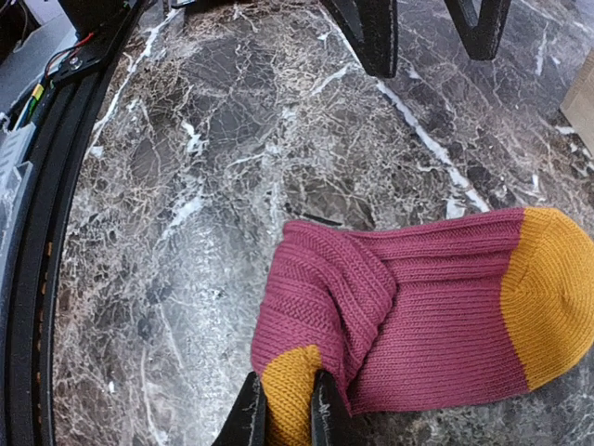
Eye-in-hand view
### From where this photo was taken, how far away is the sock @ (469, 310)? Reply in plain English.
The distance from the camera to the sock @ (469, 310) is 9.9cm.

### What planar move lines the claw up with the sock @ (469, 310), no forward motion? Reply in plain English.
Lining the jaws up with the sock @ (469, 310) requires a translation of 6.5cm right and 1.6cm up.

